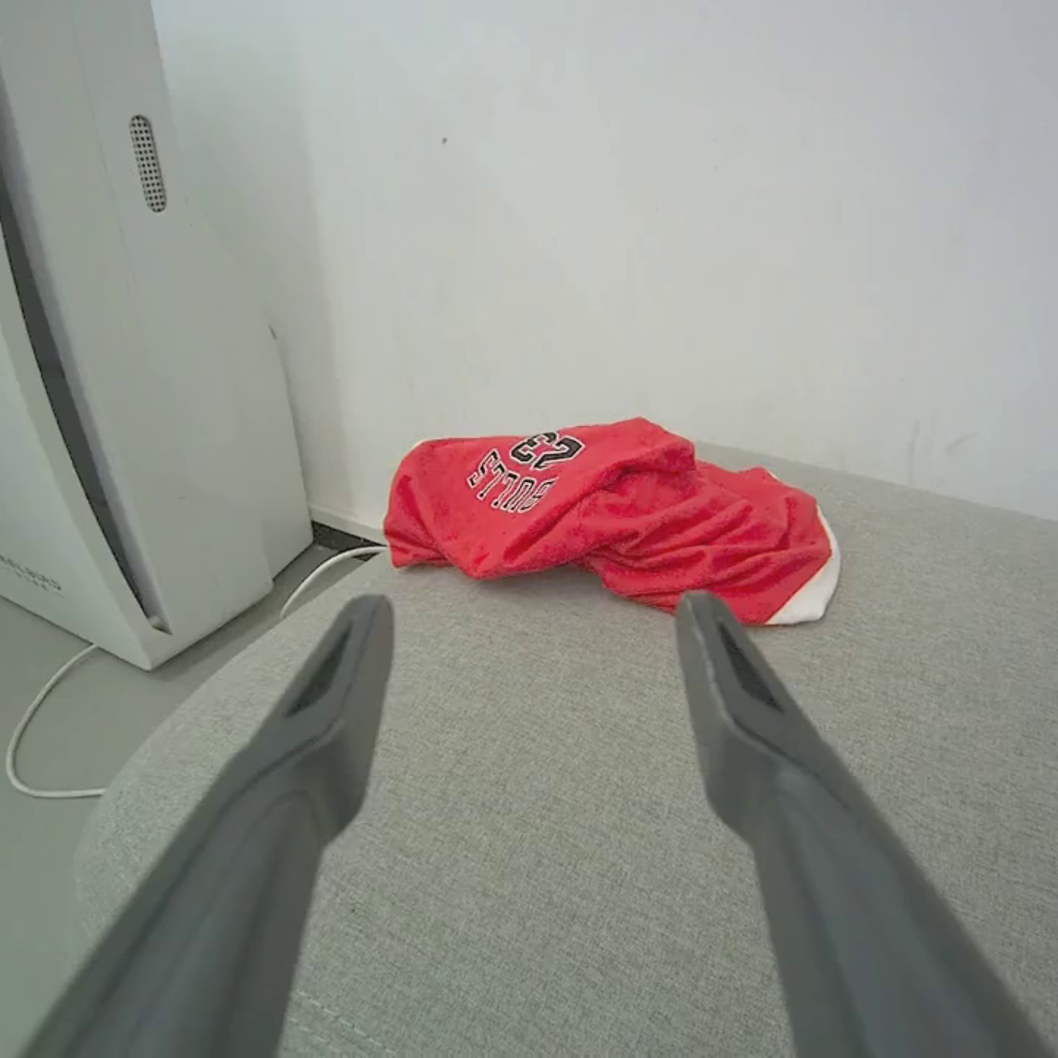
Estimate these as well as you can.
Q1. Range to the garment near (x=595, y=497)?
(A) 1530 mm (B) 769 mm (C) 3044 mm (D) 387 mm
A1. (D)

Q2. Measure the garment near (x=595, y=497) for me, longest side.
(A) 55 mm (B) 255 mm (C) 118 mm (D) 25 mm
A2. (B)

